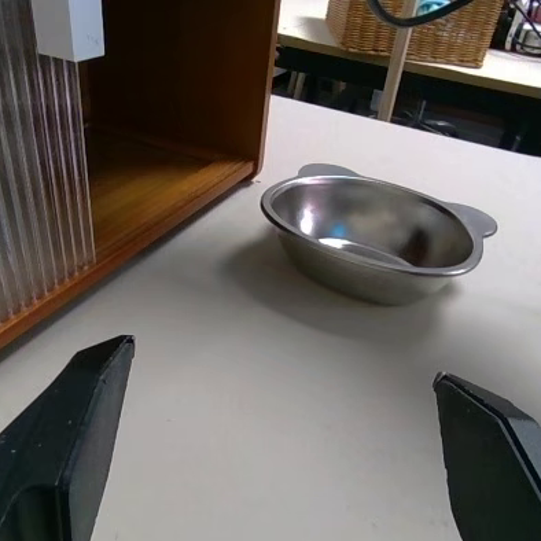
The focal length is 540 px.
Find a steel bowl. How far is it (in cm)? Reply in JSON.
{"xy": [372, 239], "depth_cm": 41.1}
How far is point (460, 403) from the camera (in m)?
0.101
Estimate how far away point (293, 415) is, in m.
0.268
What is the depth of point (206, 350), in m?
0.301
